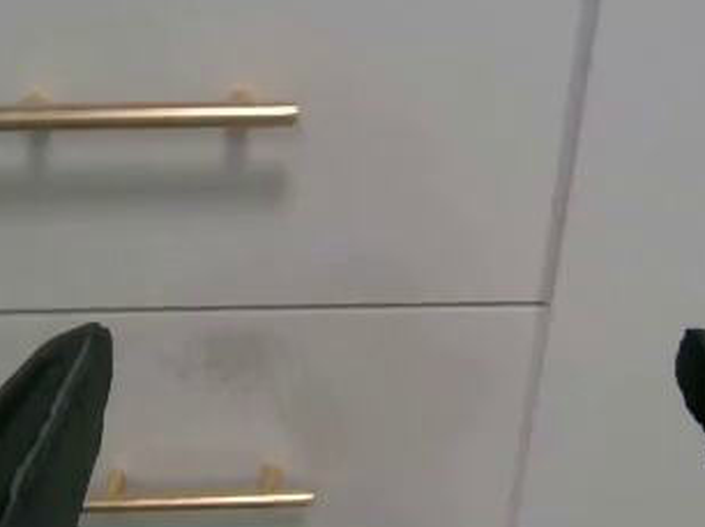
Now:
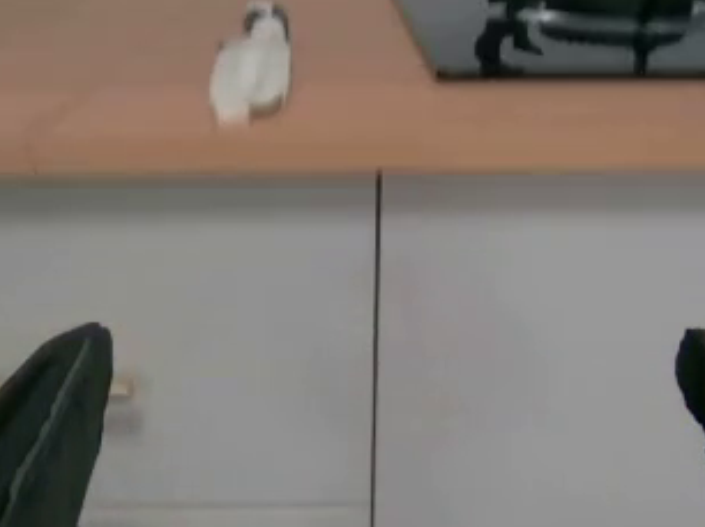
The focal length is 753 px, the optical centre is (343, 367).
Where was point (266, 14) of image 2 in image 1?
out of view
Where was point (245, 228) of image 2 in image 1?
out of view
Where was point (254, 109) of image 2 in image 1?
out of view
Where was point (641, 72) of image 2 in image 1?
out of view
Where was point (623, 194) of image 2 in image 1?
out of view
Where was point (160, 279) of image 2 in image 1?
out of view
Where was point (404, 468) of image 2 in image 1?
[577, 281]
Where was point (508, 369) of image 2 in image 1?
out of view
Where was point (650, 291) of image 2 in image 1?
out of view
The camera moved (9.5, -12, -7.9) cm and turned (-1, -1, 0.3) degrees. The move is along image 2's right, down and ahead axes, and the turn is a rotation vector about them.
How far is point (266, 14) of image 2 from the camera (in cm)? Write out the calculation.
In image 1: out of view, so can't triangulate
Estimated depth ≈ 49.5 cm
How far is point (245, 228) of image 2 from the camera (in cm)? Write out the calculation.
In image 1: out of view, so can't triangulate
Estimated depth ≈ 37.8 cm
